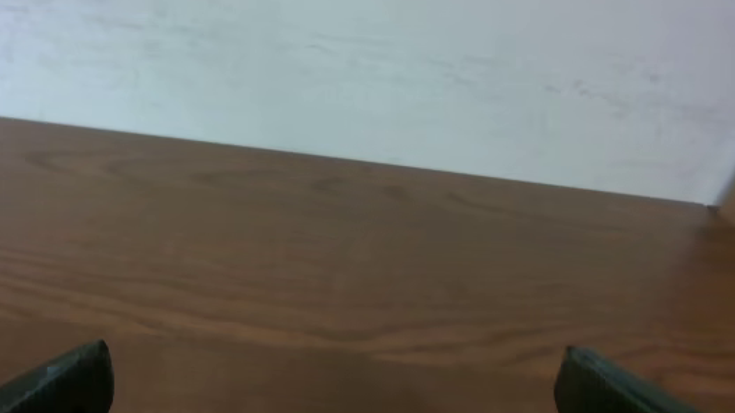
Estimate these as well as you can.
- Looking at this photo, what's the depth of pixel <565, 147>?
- 609 mm.
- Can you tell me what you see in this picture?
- I see a brown wood-grain surface with a pale, slightly marked wall behind it, and dark tips at the two bottom corners.
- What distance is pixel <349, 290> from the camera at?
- 381 mm.
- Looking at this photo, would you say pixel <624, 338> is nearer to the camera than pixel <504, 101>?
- Yes.
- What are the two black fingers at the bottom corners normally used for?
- Gripping and holding objects.
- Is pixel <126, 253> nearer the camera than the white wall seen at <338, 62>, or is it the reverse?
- Pixel <126, 253>.
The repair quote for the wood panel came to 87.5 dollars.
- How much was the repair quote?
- The repair quote was 87.5 dollars.
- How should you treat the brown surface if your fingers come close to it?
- Move gently to avoid scratching it.
